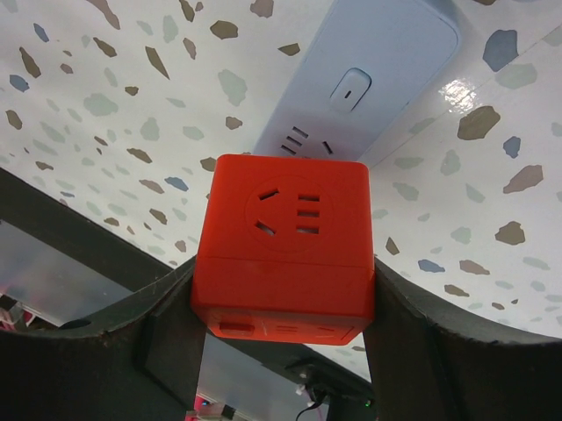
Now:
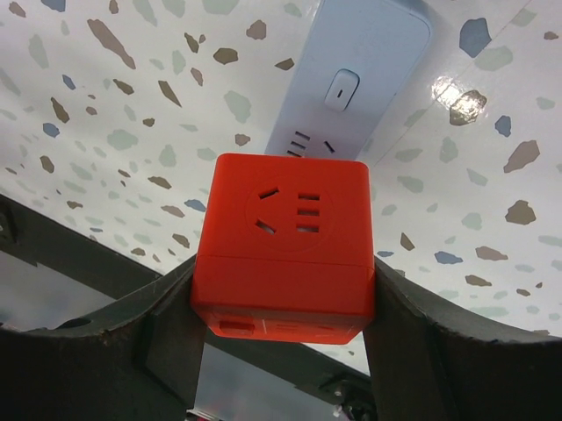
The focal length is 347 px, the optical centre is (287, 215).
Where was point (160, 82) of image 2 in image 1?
[147, 48]
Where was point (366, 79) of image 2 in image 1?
[379, 83]
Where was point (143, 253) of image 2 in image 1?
[117, 224]
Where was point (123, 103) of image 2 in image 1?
[103, 66]
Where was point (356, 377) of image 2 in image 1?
[324, 363]
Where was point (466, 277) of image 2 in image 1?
[445, 286]
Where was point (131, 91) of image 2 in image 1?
[113, 54]
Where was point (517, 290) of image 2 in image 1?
[492, 304]
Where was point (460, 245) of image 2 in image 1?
[445, 256]
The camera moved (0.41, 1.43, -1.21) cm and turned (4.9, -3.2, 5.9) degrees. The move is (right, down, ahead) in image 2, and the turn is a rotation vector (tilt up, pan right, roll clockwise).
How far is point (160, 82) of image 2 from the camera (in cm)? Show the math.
Same point in image 1: (147, 48)
Lens distortion: small
Corrected for the turn = (147, 48) rotated by (-4.9, 3.2, -5.9) degrees = (159, 99)
Parallax in y = 99 − 82 = 17 px
Pixels from centre = 99 − 215 = -116 px
Depth = (focal length × move down − pixels from centre × move ahead) / parallax = (347 × 1.43 − (-116) × (-1.21)) / 17 = (496.21 − 140.36) / 17 = 355.85 / 17 = 20.9 cm
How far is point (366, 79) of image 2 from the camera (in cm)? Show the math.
Same point in image 1: (379, 83)
Lens distortion: small
Corrected for the turn = (379, 83) rotated by (-4.9, 3.2, -5.9) degrees = (385, 105)
Parallax in y = 105 − 79 = 26 px
Pixels from centre = 105 − 215 = -110 px
Depth = (focal length × move down − pixels from centre × move ahead) / parallax = (347 × 1.43 − (-110) × (-1.21)) / 26 = (496.21 − 133.1) / 26 = 363.11 / 26 = 14.0 cm
